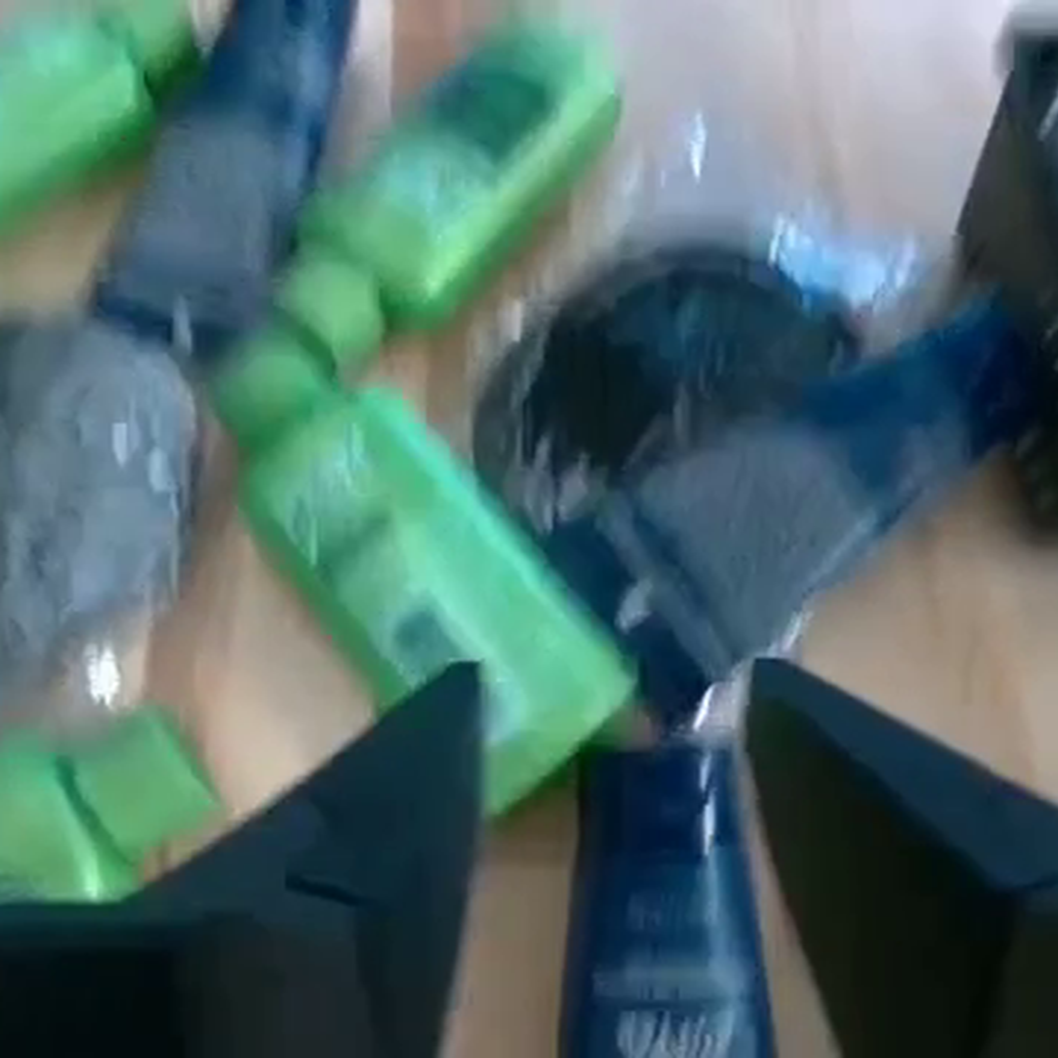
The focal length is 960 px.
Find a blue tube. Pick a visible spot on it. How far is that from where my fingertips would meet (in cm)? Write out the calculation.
Where the fingertips would meet: at (631, 693), depth ~ 10.9 cm
Blue tube: at (204, 236), depth ~ 20.5 cm
Forward = object depth - fingertip depth = 20.5 - 10.9 = 9.6 cm
Right of the fingertips ~ -8.3 cm
Down from the fingertips ~ -8.2 cm
Total distance = sqrt(forward**2 + right**2 + down**2) = sqrt(9.6**2 + (-8.3)**2 + (-8.2)**2) = 15.1 cm
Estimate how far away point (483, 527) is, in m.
0.176
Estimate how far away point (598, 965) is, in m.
0.154
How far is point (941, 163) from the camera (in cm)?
24.9
